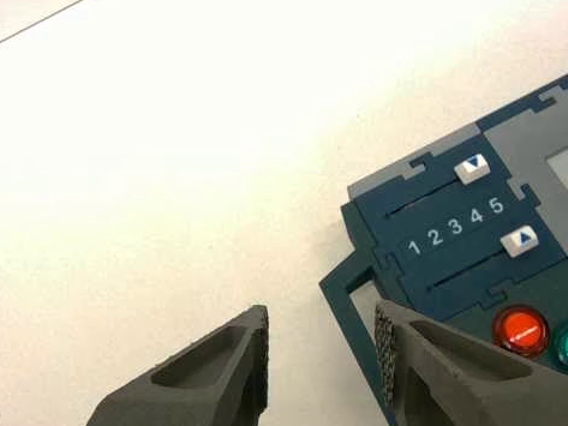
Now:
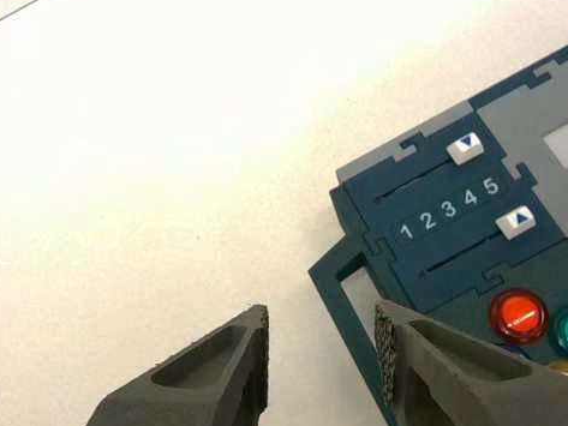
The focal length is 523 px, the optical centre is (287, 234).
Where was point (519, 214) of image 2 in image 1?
[523, 233]
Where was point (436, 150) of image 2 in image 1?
[444, 170]
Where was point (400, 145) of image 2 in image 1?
[409, 164]
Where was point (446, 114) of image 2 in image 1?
[454, 135]
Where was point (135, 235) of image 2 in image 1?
[149, 243]
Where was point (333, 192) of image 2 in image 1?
[343, 208]
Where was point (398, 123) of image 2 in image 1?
[407, 142]
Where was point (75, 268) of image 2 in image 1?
[89, 274]
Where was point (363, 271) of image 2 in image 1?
[371, 284]
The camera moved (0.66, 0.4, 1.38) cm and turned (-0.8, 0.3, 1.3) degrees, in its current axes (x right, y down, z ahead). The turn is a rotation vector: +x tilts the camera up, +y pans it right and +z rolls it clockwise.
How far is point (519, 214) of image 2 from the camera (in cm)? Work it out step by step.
In image 1: (523, 233)
Lens distortion: small
Corrected for the turn = (523, 233) rotated by (0.8, -0.3, -1.3) degrees = (520, 220)
Disparity in y = 220 - 214 = 6 px, too small to triangulate
Depth ≈ 30.3 cm
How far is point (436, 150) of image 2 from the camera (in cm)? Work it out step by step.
In image 1: (444, 170)
Lens distortion: small
Corrected for the turn = (444, 170) rotated by (0.8, -0.3, -1.3) degrees = (440, 159)
Disparity in y = 159 - 150 = 9 px, too small to triangulate
Depth ≈ 33.8 cm
